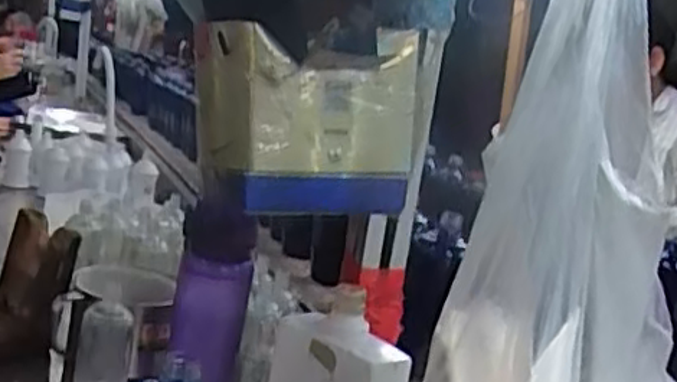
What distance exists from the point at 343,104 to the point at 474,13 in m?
1.598

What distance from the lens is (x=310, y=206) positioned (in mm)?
635

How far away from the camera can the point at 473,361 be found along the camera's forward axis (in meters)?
0.499

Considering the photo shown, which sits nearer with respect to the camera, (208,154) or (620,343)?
(620,343)

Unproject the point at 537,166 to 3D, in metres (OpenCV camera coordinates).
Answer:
(0.108, -0.013, 0.489)

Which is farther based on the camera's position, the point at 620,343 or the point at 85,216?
the point at 85,216

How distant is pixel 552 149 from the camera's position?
48.7 cm

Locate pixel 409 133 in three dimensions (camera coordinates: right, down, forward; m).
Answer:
(0.053, -0.043, 0.663)

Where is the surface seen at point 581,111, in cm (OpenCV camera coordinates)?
(13.1, -4.3, 49.0)

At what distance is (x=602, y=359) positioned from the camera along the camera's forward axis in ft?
1.813

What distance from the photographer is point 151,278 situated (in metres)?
1.036

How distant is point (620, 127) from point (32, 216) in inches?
27.56

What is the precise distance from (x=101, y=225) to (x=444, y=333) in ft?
2.728

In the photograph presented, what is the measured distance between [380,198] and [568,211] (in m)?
0.182

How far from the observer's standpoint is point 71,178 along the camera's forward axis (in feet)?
5.714

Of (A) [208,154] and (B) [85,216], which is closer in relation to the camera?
(A) [208,154]

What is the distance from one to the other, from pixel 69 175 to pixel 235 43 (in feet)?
4.054

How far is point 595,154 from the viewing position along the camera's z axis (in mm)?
499

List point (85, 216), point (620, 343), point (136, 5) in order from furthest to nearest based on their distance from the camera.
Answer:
1. point (136, 5)
2. point (85, 216)
3. point (620, 343)

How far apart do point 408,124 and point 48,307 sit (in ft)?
1.637

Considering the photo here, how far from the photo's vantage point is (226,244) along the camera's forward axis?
2.720 ft

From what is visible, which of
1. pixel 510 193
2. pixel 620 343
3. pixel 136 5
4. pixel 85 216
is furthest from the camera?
pixel 136 5

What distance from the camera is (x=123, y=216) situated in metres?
1.210
